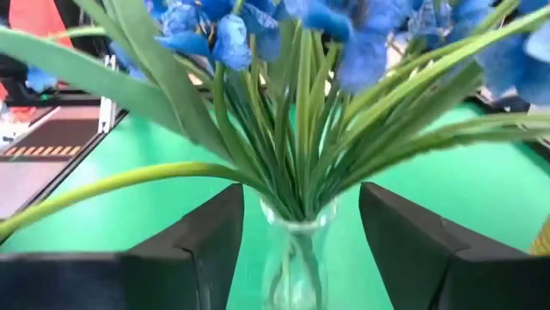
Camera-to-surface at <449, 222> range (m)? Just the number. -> 0.072
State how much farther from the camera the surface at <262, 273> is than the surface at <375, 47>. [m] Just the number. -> 0.208
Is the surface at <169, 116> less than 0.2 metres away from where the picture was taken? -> Yep.
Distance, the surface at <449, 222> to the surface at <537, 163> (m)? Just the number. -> 0.481
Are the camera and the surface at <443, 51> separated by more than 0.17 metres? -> Nope.
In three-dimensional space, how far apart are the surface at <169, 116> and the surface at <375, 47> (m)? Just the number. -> 0.075
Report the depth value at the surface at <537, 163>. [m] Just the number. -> 0.407
